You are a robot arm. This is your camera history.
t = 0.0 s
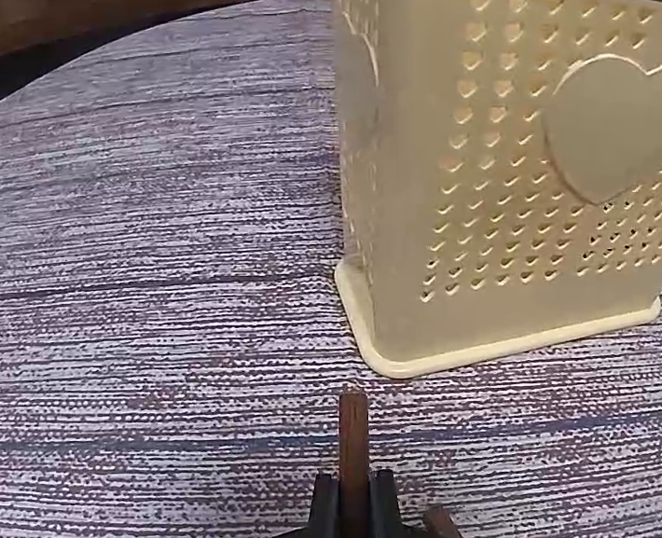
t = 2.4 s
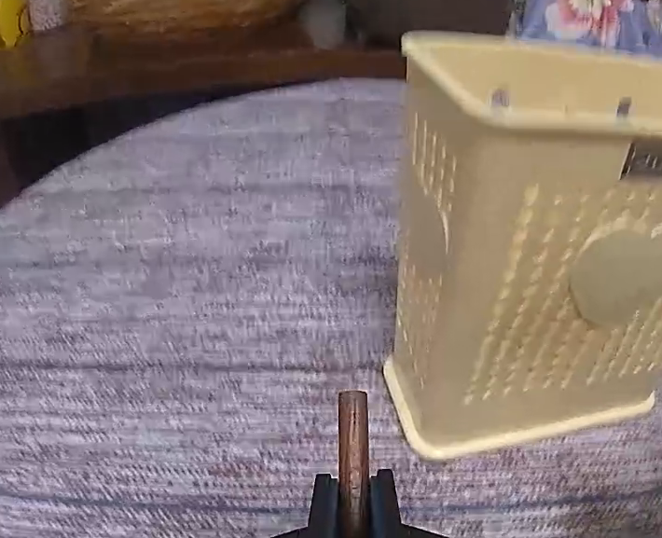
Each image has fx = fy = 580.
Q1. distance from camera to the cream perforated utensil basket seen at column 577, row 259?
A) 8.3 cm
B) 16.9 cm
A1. B) 16.9 cm

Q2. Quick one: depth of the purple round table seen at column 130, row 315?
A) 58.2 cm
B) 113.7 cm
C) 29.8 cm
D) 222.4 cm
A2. C) 29.8 cm

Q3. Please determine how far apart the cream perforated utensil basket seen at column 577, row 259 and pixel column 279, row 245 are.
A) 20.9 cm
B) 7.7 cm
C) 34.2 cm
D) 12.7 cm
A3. A) 20.9 cm

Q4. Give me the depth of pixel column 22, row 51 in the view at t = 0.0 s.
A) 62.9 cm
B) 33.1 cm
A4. A) 62.9 cm

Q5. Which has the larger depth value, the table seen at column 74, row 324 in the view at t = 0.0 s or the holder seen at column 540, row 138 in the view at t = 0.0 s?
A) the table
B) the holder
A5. A) the table

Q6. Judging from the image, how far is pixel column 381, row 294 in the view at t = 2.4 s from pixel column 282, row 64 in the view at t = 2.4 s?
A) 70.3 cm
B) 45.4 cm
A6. B) 45.4 cm

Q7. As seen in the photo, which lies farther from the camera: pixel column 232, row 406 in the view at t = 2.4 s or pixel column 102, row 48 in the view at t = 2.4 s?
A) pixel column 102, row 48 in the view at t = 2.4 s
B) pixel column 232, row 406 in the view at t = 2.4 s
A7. A) pixel column 102, row 48 in the view at t = 2.4 s

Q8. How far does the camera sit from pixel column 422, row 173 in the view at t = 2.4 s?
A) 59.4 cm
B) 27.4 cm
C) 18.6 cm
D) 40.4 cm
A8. C) 18.6 cm

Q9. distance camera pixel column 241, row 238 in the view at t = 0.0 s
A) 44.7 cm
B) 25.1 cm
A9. B) 25.1 cm

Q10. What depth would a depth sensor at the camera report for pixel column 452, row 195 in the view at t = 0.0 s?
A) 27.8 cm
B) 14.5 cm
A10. B) 14.5 cm

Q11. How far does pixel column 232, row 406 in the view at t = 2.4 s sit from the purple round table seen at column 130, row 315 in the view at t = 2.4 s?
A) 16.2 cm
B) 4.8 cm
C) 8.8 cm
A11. C) 8.8 cm

